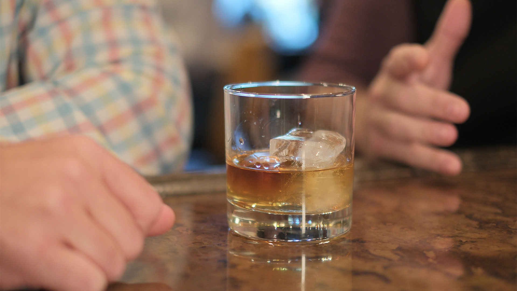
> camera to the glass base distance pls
41.7 centimeters or so.
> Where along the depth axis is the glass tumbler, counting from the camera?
About 41.9 centimeters from the camera.
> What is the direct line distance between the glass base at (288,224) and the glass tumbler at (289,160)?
Approximately 3.7 centimeters.
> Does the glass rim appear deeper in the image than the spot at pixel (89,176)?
Yes.
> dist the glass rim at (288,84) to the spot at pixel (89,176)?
Somewhere around 16.4 centimeters.
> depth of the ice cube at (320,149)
Close to 42.0 centimeters.
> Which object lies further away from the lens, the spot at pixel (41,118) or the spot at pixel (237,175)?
Probably the spot at pixel (41,118).
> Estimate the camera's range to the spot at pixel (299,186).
Approximately 41.5 centimeters.
